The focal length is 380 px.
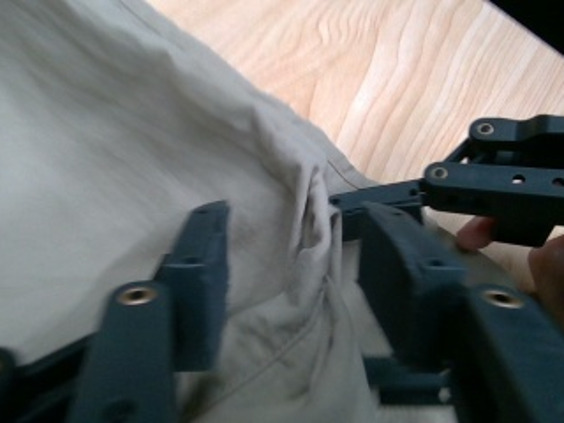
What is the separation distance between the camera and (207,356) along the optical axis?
7.5cm

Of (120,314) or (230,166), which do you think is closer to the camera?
(120,314)

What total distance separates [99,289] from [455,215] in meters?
0.164

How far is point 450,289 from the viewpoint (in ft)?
0.245

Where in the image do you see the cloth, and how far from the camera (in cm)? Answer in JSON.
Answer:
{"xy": [316, 219], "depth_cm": 13.1}

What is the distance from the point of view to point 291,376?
0.114 m

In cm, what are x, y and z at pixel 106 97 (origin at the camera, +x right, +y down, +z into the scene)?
(-7.3, -4.7, 15.4)

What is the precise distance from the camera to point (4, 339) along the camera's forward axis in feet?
0.291

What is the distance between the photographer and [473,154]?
13.9 cm

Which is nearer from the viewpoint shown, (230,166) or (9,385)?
(9,385)

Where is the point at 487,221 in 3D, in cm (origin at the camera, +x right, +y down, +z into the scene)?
(7.9, 0.4, 15.3)

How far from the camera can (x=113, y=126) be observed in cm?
14.9

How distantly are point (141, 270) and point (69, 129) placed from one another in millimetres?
67

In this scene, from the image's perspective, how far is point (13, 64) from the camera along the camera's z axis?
5.85 inches

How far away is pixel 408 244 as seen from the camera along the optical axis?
0.086m

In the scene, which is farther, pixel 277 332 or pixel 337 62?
pixel 337 62

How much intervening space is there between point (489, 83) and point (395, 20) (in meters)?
0.078
